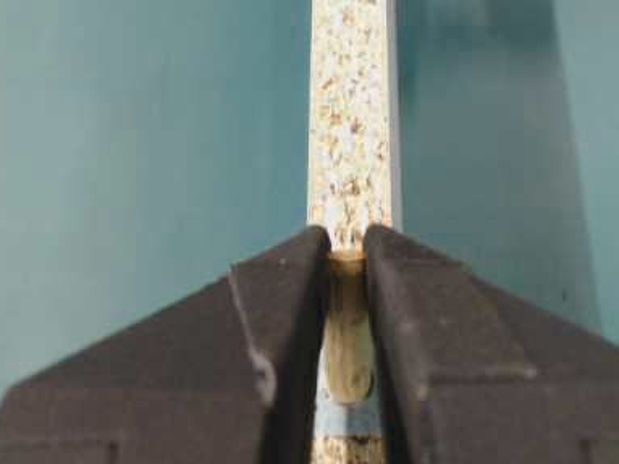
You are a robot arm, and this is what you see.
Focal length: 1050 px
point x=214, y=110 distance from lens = 28 centimetres
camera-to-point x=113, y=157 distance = 27 centimetres
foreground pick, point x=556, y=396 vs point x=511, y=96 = point x=556, y=396
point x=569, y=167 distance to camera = 25 centimetres
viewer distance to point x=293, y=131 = 27 centimetres
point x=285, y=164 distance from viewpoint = 26 centimetres
